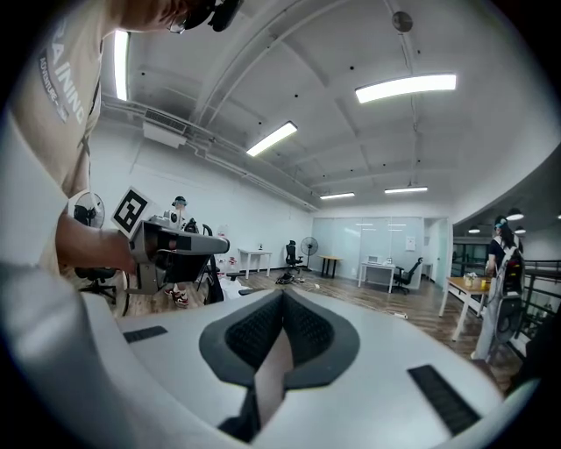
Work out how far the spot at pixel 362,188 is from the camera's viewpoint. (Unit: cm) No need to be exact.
475 cm.
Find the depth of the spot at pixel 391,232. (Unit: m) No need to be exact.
3.74 m.
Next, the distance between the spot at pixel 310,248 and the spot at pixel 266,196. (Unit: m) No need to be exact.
2.81 m.
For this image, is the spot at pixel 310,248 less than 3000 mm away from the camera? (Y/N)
N.
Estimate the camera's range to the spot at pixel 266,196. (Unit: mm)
4328 mm.
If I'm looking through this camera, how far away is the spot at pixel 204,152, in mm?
2550 mm.
